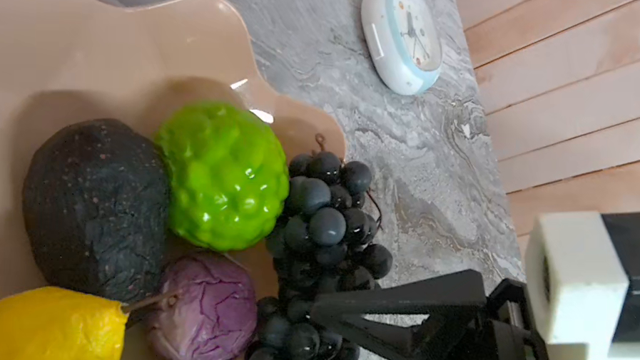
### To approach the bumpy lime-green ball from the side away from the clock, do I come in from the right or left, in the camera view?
left

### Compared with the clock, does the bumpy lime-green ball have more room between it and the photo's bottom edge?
no

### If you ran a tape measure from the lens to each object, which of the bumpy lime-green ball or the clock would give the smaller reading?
the bumpy lime-green ball

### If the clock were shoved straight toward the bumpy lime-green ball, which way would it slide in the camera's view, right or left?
left

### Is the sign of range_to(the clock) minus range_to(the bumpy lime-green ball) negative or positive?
positive

